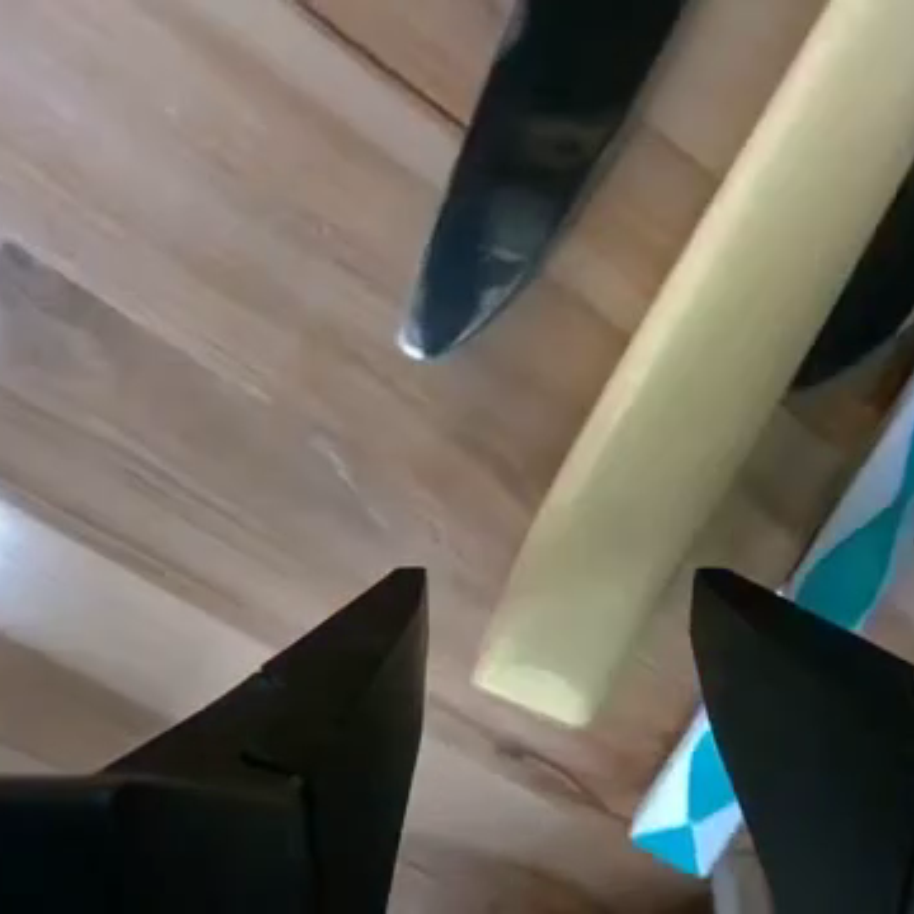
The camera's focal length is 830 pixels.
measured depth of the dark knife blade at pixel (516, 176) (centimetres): 9
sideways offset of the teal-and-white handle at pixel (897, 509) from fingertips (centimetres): right: 4
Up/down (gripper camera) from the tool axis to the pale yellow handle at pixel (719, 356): up
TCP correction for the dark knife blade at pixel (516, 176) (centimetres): left: 1 and up: 5
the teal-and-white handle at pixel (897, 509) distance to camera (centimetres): 11
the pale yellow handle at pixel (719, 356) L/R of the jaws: right
